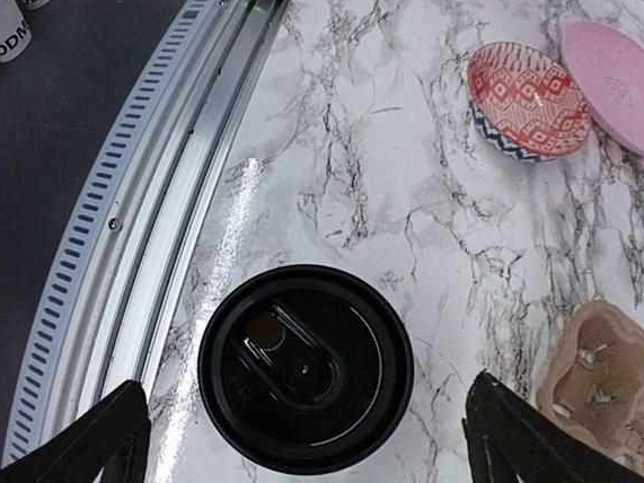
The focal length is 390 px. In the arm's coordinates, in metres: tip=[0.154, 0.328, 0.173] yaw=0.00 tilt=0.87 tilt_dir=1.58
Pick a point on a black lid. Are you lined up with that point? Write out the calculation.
Black lid: at (307, 361)
Where the gripper would land, going straight down: (308, 396)
Offset right in the image: about 0.000 m
Offset up in the image: about 0.013 m
Image right, in the arm's axes = (cos(yaw), sin(yaw)) = (cos(0.00), sin(0.00)) = (1.000, 0.000)
Image up, in the arm's axes = (-sin(yaw), cos(yaw)) = (0.000, 1.000)
Move = offset right * image right + offset up * image up = 0.000 * (1.000, 0.000) + 0.013 * (0.000, 1.000) = (0.000, 0.013) m
New position = tip + move = (0.154, 0.328) + (0.000, 0.013) = (0.154, 0.341) m
Distance to move = sqrt(0.000^2 + 0.013^2) = 0.013 m
Lined up (within 0.02 m)? 0.013 < 0.02, so yes
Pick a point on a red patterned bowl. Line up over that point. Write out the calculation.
Red patterned bowl: at (530, 111)
Where the gripper would land, going straight down: (308, 396)
Offset right in the image: about 0.209 m
Offset up in the image: about 0.218 m
Image right, in the arm's axes = (cos(yaw), sin(yaw)) = (cos(0.00), sin(0.00)) = (1.000, 0.000)
Image up, in the arm's axes = (-sin(yaw), cos(yaw)) = (0.000, 1.000)
Move = offset right * image right + offset up * image up = 0.209 * (1.000, 0.000) + 0.218 * (0.000, 1.000) = (0.209, 0.218) m
New position = tip + move = (0.154, 0.328) + (0.209, 0.218) = (0.363, 0.546) m
Distance to move = sqrt(0.209^2 + 0.218^2) = 0.302 m
Lined up before the move (within 0.02 m)? 0.302 >= 0.02, so no
